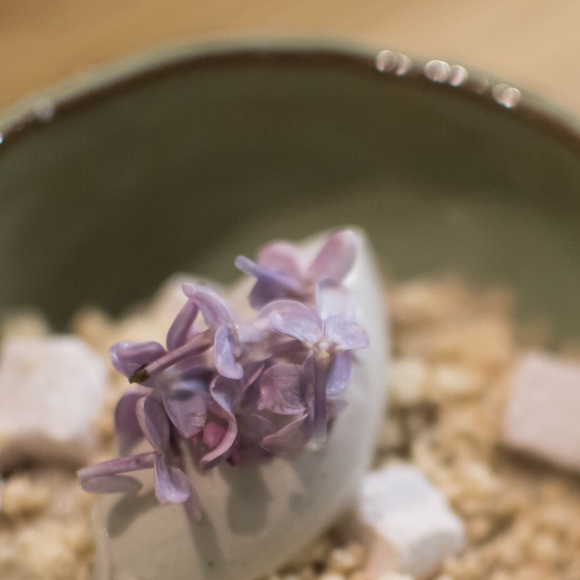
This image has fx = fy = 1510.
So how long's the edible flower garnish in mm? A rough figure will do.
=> 45
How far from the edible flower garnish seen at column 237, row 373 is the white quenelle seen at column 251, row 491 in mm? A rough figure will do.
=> 18
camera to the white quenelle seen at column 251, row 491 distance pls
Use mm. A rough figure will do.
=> 200
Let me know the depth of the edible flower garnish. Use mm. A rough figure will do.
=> 190
